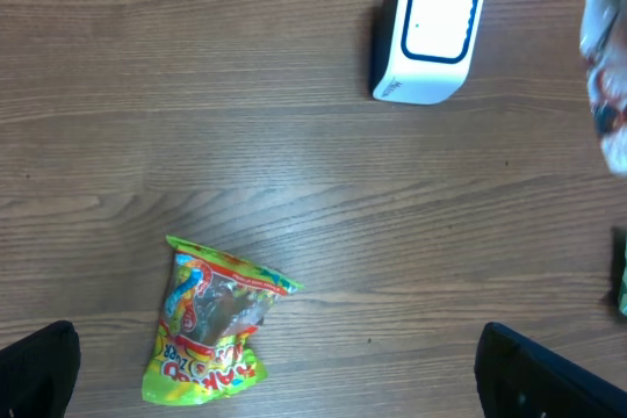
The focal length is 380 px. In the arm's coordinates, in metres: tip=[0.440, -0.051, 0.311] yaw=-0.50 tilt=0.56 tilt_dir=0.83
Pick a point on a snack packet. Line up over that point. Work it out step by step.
Snack packet: pixel (225, 290)
Spot straight below the gripper: (228, 266)
Offset right in the picture ≈ -0.002 m
Offset up in the picture ≈ -0.023 m
Picture right, in the arm's axes = (cos(yaw), sin(yaw)) = (cos(-0.50), sin(-0.50)) = (0.878, -0.479)
Picture up, in the arm's axes = (-sin(yaw), cos(yaw)) = (0.479, 0.878)
Move = offset right × picture right + offset up × picture up = -0.002 × (0.878, -0.479) + (-0.023) × (0.479, 0.878) = (-0.013, -0.019) m
New position = tip + move = (0.440, -0.051) + (-0.013, -0.019) = (0.427, -0.070) m
Length of the move = √((-0.013)² + (-0.019)²) = 0.023 m
Lined up already (within 0.02 m)? 0.023 ≥ 0.02, so no
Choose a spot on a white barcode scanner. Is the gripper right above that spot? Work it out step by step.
White barcode scanner: pixel (424, 28)
Spot straight below the gripper: (228, 266)
Offset right in the picture ≈ 0.188 m
Offset up in the picture ≈ 0.240 m
Picture right, in the arm's axes = (cos(yaw), sin(yaw)) = (cos(-0.50), sin(-0.50)) = (0.878, -0.479)
Picture up, in the arm's axes = (-sin(yaw), cos(yaw)) = (0.479, 0.878)
Move = offset right × picture right + offset up × picture up = 0.188 × (0.878, -0.479) + 0.240 × (0.479, 0.878) = (0.280, 0.121) m
New position = tip + move = (0.440, -0.051) + (0.280, 0.121) = (0.720, 0.070) m
Length of the move = √(0.280² + 0.121²) = 0.305 m
Lined up (within 0.02 m)? 0.305 ≥ 0.02, so no
